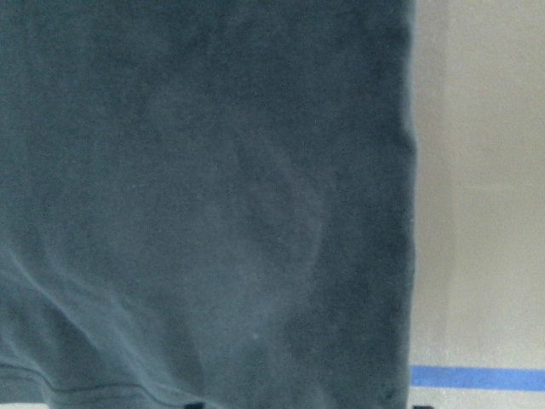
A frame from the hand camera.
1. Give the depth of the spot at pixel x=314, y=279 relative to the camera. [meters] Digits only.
0.142
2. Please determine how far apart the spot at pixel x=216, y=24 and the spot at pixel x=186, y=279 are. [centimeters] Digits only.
9.0
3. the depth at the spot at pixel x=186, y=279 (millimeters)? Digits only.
145
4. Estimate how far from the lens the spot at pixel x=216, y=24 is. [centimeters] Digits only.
13.3
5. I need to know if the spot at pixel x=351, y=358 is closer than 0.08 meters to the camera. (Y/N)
N
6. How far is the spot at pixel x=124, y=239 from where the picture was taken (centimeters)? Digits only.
14.6
